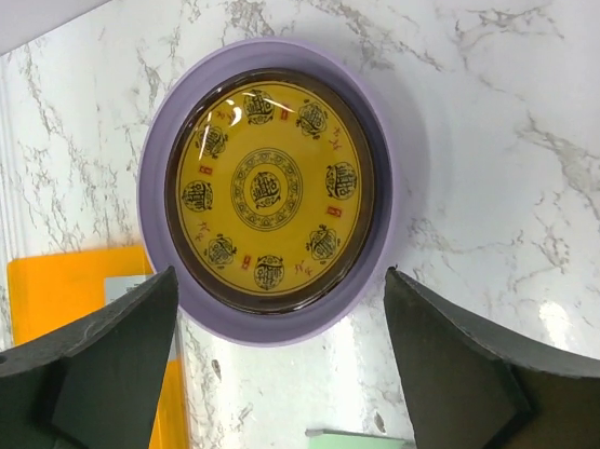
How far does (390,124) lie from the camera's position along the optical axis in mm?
258

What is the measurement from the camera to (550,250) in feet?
0.729

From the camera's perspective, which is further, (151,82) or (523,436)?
(151,82)

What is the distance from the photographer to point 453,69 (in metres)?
0.241

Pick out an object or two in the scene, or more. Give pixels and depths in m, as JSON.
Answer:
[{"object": "large lavender plate", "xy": [158, 194], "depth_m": 0.315}, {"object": "yellow patterned plate", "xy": [268, 188], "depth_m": 0.278}]

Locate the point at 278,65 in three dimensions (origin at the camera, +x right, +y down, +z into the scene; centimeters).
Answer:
(-1.4, -10.0, 26.4)

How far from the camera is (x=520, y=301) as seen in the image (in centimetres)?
22.9

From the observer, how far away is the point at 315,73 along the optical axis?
9.97 inches

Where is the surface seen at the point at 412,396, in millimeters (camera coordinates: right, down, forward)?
(31, 48, 119)

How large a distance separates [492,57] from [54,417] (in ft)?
0.824

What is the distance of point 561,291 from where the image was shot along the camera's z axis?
0.724ft

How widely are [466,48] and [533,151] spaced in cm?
6.9

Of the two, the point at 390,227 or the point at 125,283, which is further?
the point at 125,283

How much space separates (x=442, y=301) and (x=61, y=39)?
1.448ft

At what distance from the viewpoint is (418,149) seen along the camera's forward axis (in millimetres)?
251

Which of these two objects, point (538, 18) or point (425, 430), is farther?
point (538, 18)

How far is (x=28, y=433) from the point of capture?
0.062 metres

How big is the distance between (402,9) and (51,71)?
13.60 inches
